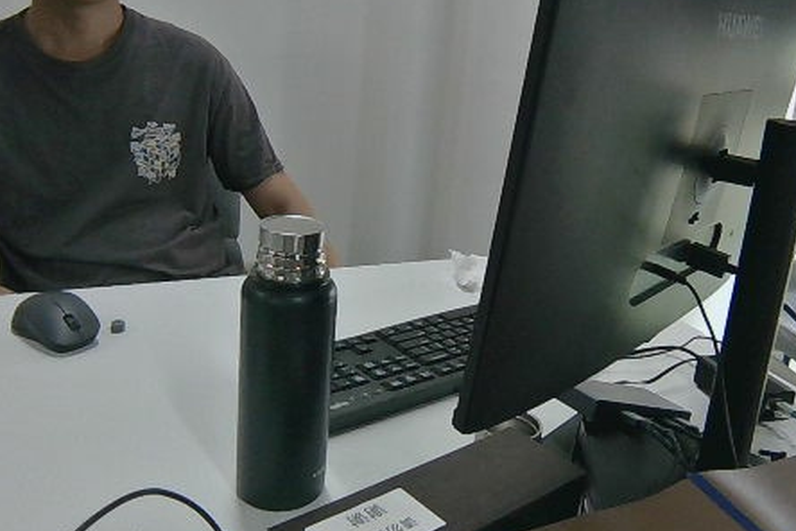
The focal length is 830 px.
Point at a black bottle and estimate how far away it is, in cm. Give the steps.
Position in the image: (287, 365)
Edge pixels: (278, 511), (293, 211)
Size in pixels = sqrt((293 - 278)^2 + (511 - 211)^2) = 300 px
True size: about 23.4 cm
Distance = focal length * true size / size in pixels = 830 * 23.4 / 300 = 64.7 cm
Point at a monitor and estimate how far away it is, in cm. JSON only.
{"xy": [651, 173], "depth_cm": 59.1}
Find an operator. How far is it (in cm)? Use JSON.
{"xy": [77, 140], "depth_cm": 124.6}
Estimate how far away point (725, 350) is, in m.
0.683
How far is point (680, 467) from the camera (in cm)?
69.9
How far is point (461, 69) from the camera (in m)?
2.102
